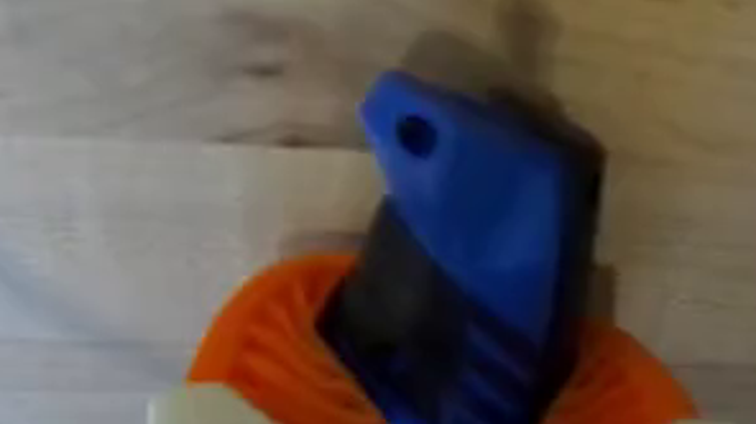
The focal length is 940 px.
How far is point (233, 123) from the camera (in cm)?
18.4
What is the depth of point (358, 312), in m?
0.179
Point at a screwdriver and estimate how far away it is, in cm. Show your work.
Position in the image: (486, 233)
Endpoints: (323, 320), (574, 367)
Size in pixels = sqrt((574 - 323)^2 + (367 - 320)^2) = 255 px
Real size: about 4.9 cm
Depth = focal length * real size / size in pixels = 940 * 4.9 / 255 = 18.1 cm
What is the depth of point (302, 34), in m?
0.178
